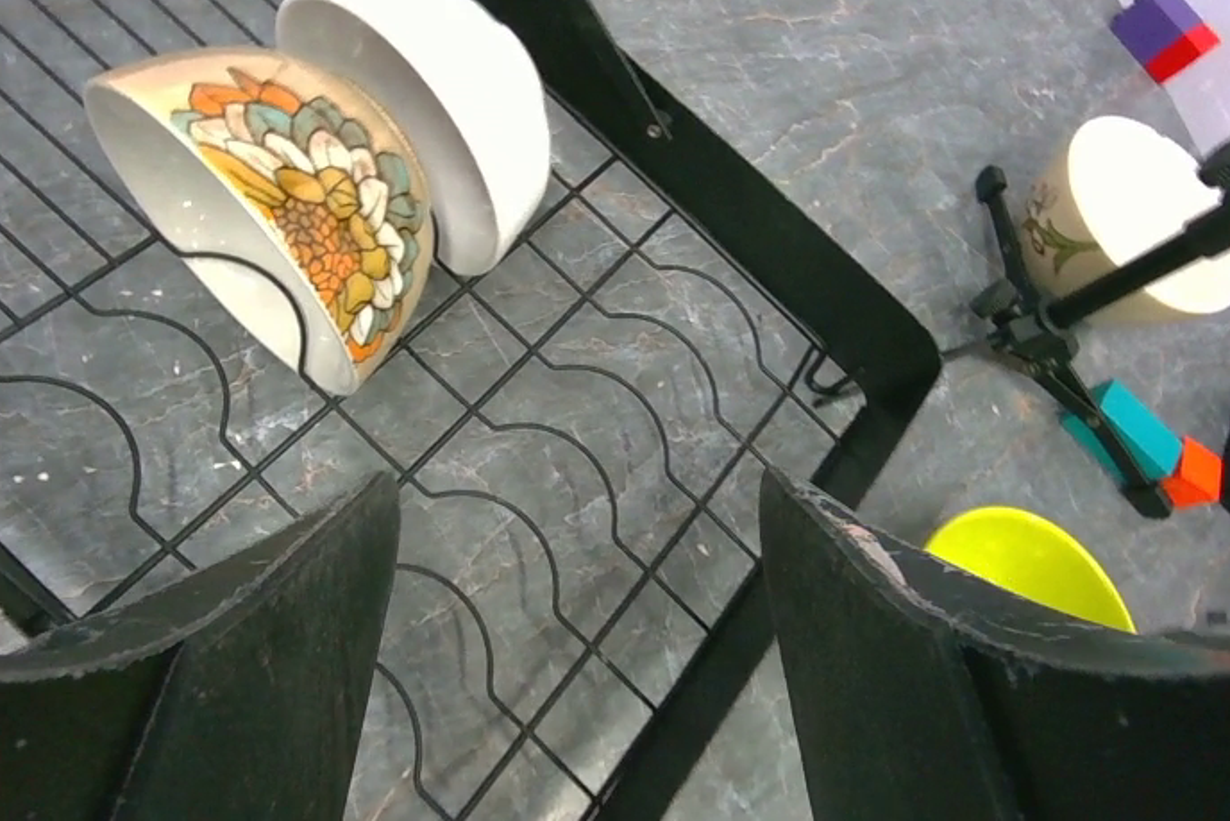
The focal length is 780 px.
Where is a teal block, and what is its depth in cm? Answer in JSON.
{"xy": [1150, 440], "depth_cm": 39.2}
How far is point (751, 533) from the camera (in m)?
0.33
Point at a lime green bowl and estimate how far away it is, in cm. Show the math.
Location: (998, 542)
Edges: (950, 521), (1122, 597)
Apparent span = sqrt((1122 - 950)^2 + (597 - 521)^2) = 188 px
Real span ≈ 7.6 cm
Distance from the camera = focal length * real span / apparent span = 780 * 7.6 / 188 = 31.5 cm
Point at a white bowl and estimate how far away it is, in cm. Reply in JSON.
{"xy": [387, 25], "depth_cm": 22.7}
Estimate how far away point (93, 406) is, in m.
0.27
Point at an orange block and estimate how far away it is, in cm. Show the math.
Location: (1191, 489)
Edges: (1181, 507), (1210, 451)
Apparent span = sqrt((1210 - 1181)^2 + (507 - 451)^2) = 63 px
Real span ≈ 3.3 cm
Distance from the camera = focal length * real span / apparent span = 780 * 3.3 / 63 = 40.9 cm
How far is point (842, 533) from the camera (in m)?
0.11
